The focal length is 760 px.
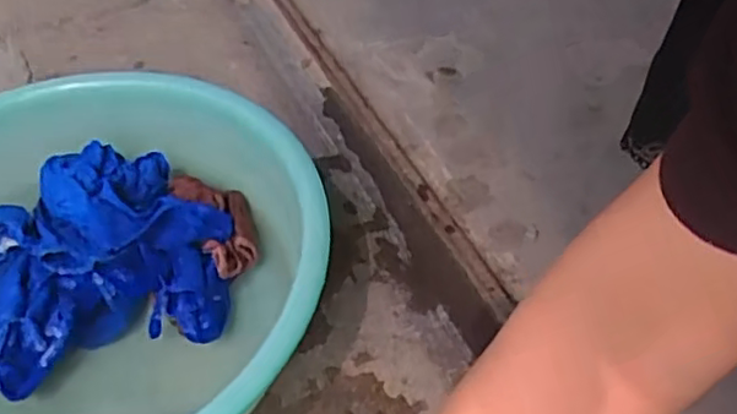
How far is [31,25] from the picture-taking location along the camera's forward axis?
0.860 metres

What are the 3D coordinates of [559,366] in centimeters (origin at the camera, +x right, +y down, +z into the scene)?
(7.8, 6.5, 30.5)

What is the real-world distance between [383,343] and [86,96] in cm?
30.7

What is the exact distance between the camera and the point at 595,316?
0.992 ft

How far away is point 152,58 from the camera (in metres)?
0.823

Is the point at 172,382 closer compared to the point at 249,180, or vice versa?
the point at 172,382

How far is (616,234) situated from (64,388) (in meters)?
0.422

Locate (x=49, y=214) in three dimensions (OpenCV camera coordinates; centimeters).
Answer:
(-25.3, 0.6, 61.6)

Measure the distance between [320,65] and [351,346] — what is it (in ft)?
1.135

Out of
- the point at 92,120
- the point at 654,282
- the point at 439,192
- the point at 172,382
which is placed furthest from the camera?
the point at 439,192

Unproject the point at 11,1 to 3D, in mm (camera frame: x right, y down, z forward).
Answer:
(-404, -233, 882)

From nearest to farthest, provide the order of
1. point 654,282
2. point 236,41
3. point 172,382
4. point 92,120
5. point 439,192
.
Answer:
point 654,282 → point 172,382 → point 92,120 → point 439,192 → point 236,41

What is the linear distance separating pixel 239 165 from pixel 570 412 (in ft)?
1.254

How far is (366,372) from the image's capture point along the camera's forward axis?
578mm

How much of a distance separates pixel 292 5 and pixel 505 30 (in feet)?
0.829

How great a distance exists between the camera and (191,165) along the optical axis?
0.649 m

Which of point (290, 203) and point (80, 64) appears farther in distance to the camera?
point (80, 64)

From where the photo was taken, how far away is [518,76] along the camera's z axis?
32.55 inches

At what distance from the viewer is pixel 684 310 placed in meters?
0.296

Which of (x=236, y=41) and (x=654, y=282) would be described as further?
(x=236, y=41)

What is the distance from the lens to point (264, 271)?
611 millimetres

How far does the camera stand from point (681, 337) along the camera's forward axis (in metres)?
0.298

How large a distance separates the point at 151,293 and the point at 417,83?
37.0cm
